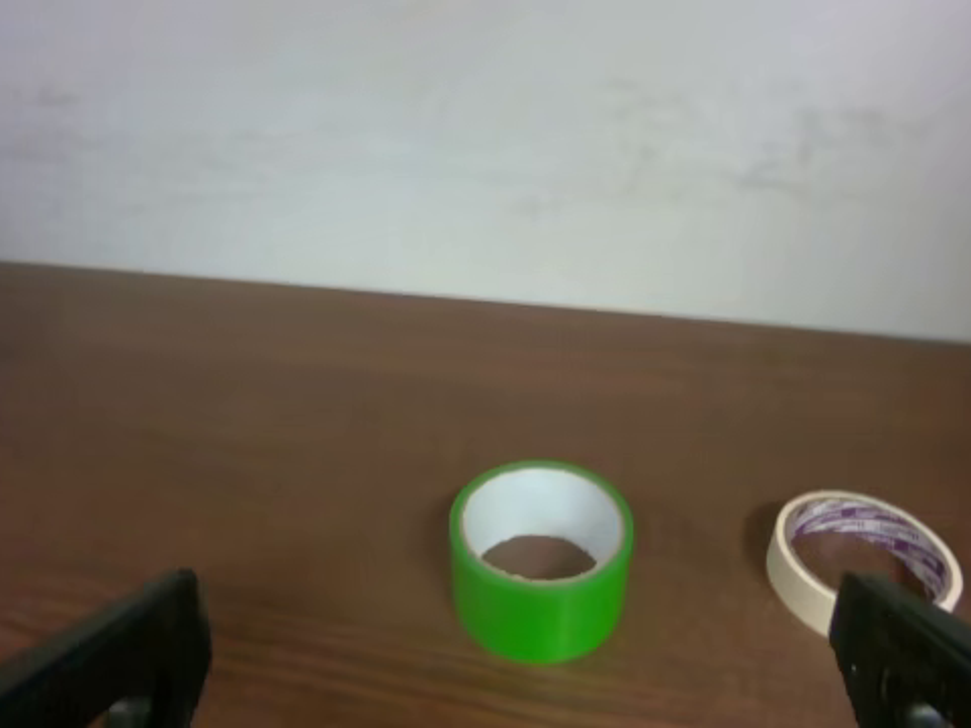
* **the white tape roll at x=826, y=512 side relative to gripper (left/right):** right
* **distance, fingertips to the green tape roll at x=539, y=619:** 21.1 centimeters
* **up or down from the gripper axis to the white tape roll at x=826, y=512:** down
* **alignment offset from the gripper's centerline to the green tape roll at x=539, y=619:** right by 0.5 centimeters and down by 15.3 centimeters
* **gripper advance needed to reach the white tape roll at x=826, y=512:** 23.8 centimeters
